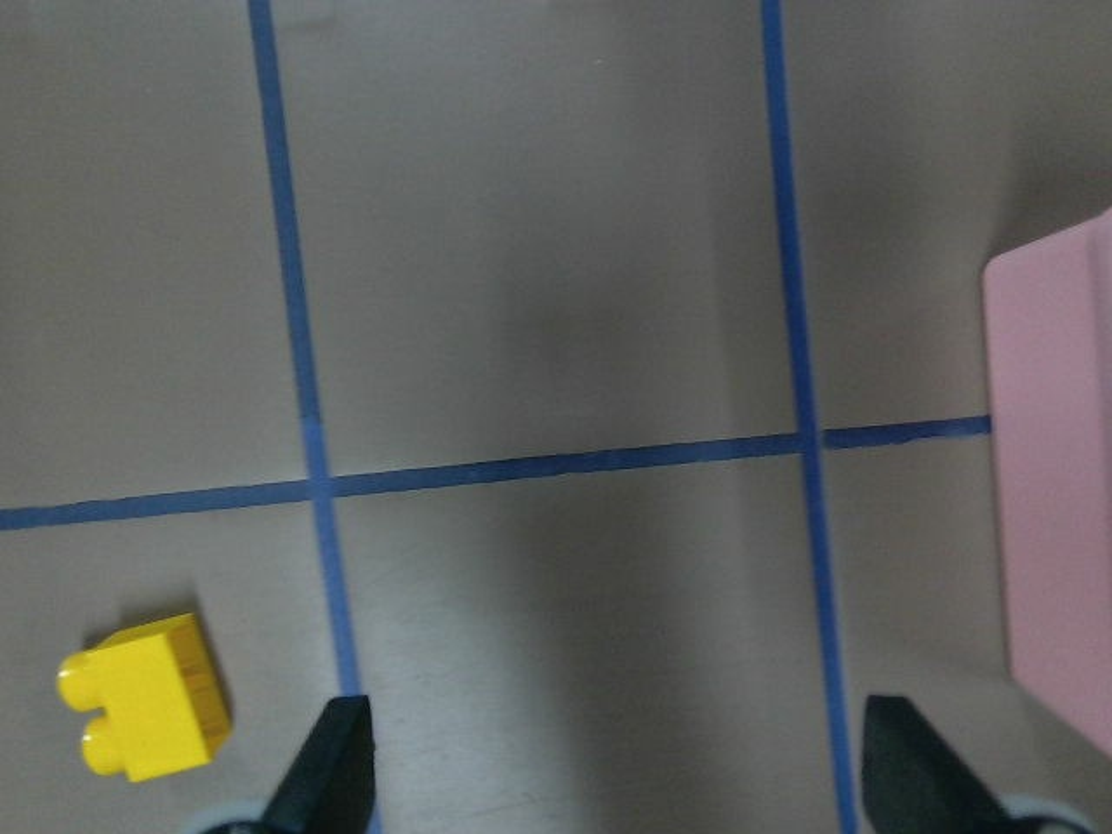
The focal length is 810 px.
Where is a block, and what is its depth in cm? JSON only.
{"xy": [164, 725], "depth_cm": 35.9}
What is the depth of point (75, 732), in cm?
38.9
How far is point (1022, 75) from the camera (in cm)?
39.7
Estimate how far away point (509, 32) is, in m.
0.381
